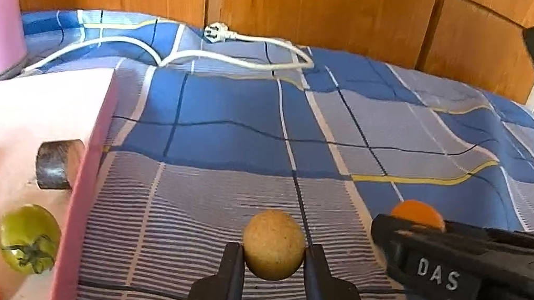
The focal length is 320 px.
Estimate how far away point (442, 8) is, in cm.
47.4
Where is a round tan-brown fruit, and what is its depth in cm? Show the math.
Location: (274, 244)
Edges: (270, 209), (277, 280)
Size in pixels = √((277 − 270)² + (280 − 209)²) = 71 px
Physical size ≈ 2.7 cm
Distance = focal length × physical size / size in pixels = 320 × 2.7 / 71 = 12.2 cm
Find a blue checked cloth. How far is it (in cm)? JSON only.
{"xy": [223, 128], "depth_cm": 26.1}
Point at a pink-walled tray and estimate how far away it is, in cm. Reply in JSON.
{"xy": [86, 180], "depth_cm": 15.3}
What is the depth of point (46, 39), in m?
0.385
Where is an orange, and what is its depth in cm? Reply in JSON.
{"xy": [418, 213], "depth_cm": 16.9}
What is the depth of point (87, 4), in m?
0.403
